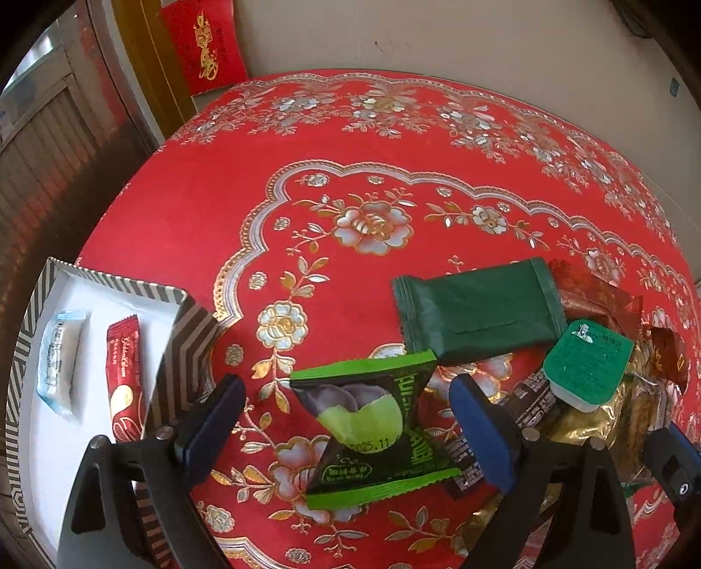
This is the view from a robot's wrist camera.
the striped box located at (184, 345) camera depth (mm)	107
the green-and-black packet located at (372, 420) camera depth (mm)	86
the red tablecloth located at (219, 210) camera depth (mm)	180
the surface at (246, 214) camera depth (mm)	176
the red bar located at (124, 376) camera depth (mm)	113
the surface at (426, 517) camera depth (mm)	92
